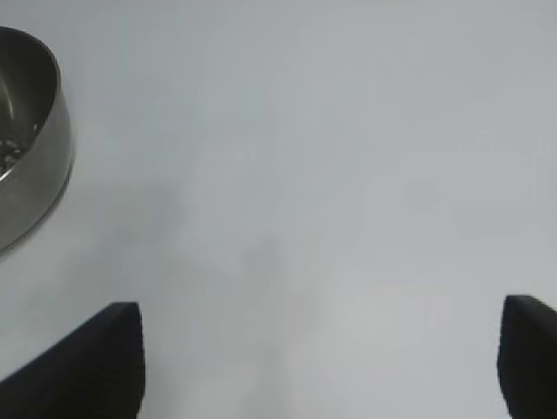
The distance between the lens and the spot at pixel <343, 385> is 0.333 meters.
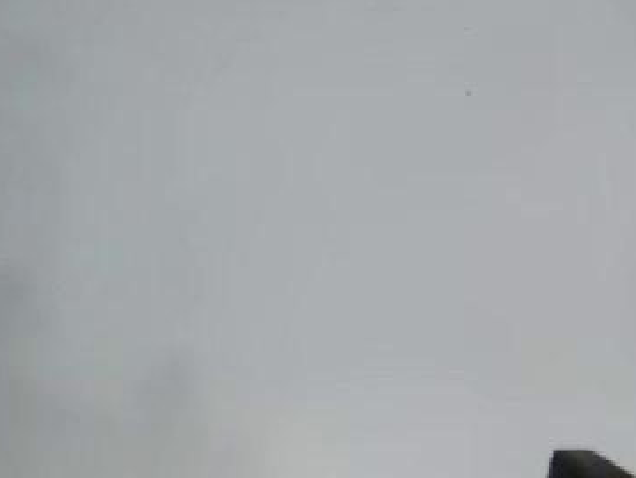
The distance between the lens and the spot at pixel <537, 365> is 0.396 meters.
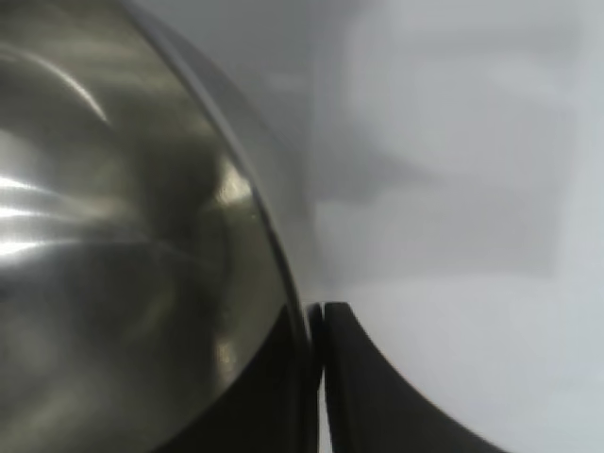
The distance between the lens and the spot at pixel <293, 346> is 0.095 meters.
